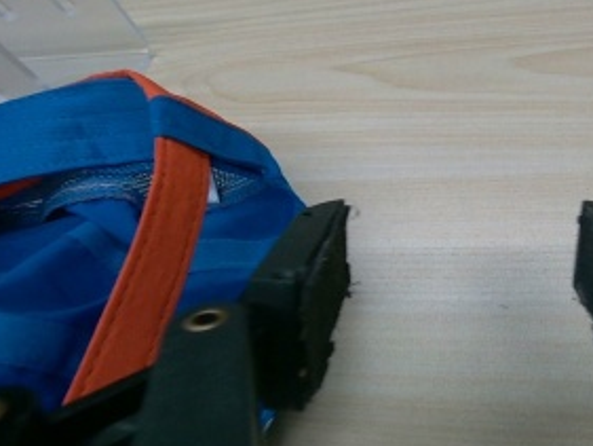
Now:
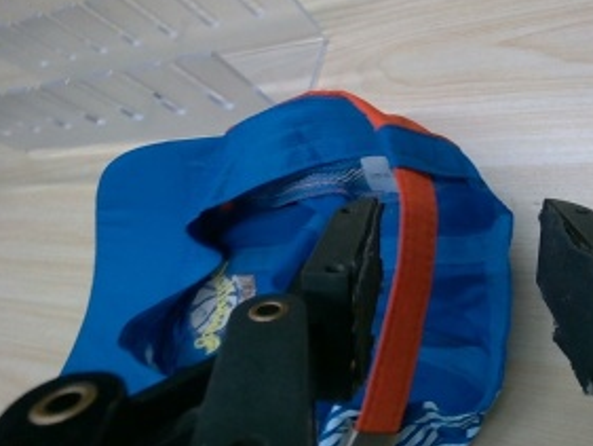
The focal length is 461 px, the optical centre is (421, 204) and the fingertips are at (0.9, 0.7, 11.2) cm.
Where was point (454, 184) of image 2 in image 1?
[247, 176]
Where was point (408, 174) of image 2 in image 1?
[175, 146]
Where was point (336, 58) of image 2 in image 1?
[161, 71]
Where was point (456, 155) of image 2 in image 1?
[256, 147]
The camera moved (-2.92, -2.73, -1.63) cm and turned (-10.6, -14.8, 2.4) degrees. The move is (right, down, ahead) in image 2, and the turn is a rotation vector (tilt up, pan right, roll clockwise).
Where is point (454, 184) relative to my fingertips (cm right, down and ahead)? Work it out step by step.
Match in image 1: (247, 176)
Lens distortion: small
Corrected for the turn = (247, 176) rotated by (10.6, 14.8, -2.4) degrees = (368, 97)
Parallax in y = 97 − 184 = -87 px
Pixels from centre = 97 − 204 = -107 px
Depth = (focal length × move down − pixels from centre × move ahead) / parallax = (461 × (-2.73) − (-107) × (-1.63)) / (-87) = (-1258.53 − 174.41) / (-87) = -1432.94 / (-87) = 16.5 cm
Right of the camera = (x − centre x) × depth / focal length = (454 − 421) × 16.5 / 461 = 1.2 cm
Down from the camera = (y − centre y) × depth / focal length = (184 − 204) × 16.5 / 461 = -0.7 cm
Offset = (right, down, depth) − fingertips = (1.2, -0.7, 16.5) − (0.9, 0.7, 11.2) = (0.3, -1.4, 5.3) cm
Between the fingers? no
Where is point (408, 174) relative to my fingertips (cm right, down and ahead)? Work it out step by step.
Match in image 1: (175, 146)
Lens distortion: small
Corrected for the turn = (175, 146) rotated by (10.6, 14.8, -2.4) degrees = (303, 74)
Parallax in x = 303 − 408 = -105 px
Pixels from centre = 303 − 421 = -118 px
Depth = (focal length × move right − pixels from centre × move ahead) / parallax = (461 × (-2.92) − (-118) × (-1.63)) / (-105) = (-1346.12 − 192.34) / (-105) = -1538.46 / (-105) = 14.7 cm
Right of the camera = (x − centre x) × depth / focal length = (408 − 421) × 14.7 / 461 = -0.4 cm
Down from the camera = (y − centre y) × depth / focal length = (174 − 204) × 14.7 / 461 = -1.0 cm
Offset = (right, down, depth) − fingertips = (-0.4, -1.0, 14.7) − (0.9, 0.7, 11.2) = (-1.3, -1.7, 3.5) cm
Between the fingers? no
